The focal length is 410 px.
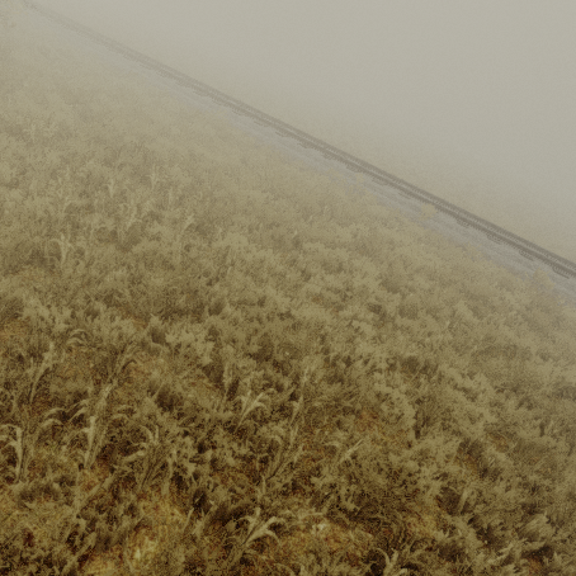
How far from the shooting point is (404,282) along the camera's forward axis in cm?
857

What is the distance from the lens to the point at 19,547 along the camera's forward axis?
263cm

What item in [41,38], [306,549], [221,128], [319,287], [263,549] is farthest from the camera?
[41,38]

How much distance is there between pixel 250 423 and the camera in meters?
4.08

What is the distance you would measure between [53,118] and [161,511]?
8171 millimetres

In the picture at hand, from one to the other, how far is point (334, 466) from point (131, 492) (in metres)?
1.91

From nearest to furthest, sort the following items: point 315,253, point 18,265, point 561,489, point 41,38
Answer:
point 18,265, point 561,489, point 315,253, point 41,38

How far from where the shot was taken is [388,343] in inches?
244

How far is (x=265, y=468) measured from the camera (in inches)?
152

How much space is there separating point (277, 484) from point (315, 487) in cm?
40

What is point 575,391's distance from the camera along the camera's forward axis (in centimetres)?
778

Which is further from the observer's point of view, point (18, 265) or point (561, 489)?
point (561, 489)

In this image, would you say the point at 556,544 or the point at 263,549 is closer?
the point at 263,549

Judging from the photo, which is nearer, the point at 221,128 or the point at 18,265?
the point at 18,265

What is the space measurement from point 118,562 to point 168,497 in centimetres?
60

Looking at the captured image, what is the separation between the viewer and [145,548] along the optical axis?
3.17 m

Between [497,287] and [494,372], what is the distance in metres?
5.65

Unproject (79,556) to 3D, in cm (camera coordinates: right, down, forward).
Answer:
(-140, 177, 279)

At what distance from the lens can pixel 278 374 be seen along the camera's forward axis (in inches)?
195

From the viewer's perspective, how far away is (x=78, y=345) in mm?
4351

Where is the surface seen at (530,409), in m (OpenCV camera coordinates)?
(3.87, 1.90, 7.05)

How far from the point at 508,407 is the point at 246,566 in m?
4.62
